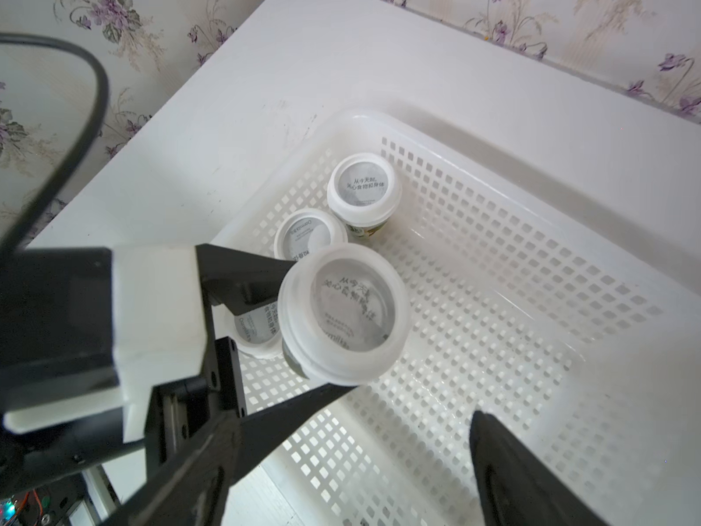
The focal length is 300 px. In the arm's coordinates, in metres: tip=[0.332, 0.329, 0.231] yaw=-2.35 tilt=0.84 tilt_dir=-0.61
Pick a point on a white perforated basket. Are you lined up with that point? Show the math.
White perforated basket: at (556, 336)
Going straight down, the gripper lands at: (389, 398)
Error right in the picture ≈ 0.162 m
Error up in the picture ≈ 0.052 m
Picture right, in the arm's axes = (cos(yaw), sin(yaw)) = (cos(-2.35), sin(-2.35)) = (-0.703, -0.711)
Picture up, in the arm's axes = (-sin(yaw), cos(yaw)) = (0.711, -0.703)
Move = error right × picture right + error up × picture up = 0.162 × (-0.703, -0.711) + 0.052 × (0.711, -0.703) = (-0.077, -0.152) m
New position = tip + move = (0.332, 0.329) + (-0.077, -0.152) = (0.255, 0.177) m
Length of the move = √((-0.077)² + (-0.152)²) = 0.170 m
Lined up (within 0.02 m)? 0.170 ≥ 0.02, so no
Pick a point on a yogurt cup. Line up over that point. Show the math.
Yogurt cup: at (363, 187)
Going straight down, the gripper lands at: (389, 398)
Error right in the picture ≈ -0.012 m
Error up in the picture ≈ 0.177 m
Picture right, in the arm's axes = (cos(yaw), sin(yaw)) = (cos(-2.35), sin(-2.35)) = (-0.703, -0.711)
Picture up, in the arm's axes = (-sin(yaw), cos(yaw)) = (0.711, -0.703)
Move = error right × picture right + error up × picture up = -0.012 × (-0.703, -0.711) + 0.177 × (0.711, -0.703) = (0.134, -0.116) m
New position = tip + move = (0.332, 0.329) + (0.134, -0.116) = (0.466, 0.213) m
Length of the move = √(0.134² + (-0.116)²) = 0.177 m
Lined up to begin with (within 0.02 m)? 0.177 ≥ 0.02, so no
